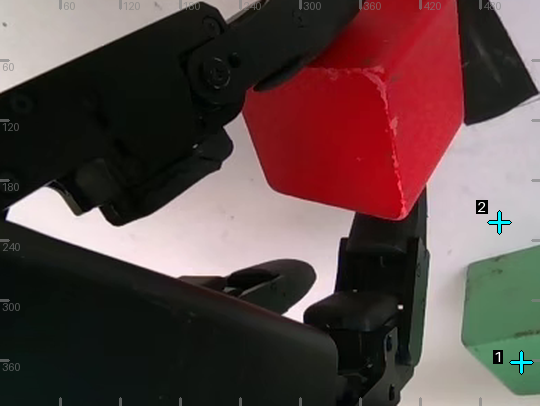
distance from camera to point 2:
0.247 m
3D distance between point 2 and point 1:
0.066 m
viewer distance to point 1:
0.247 m
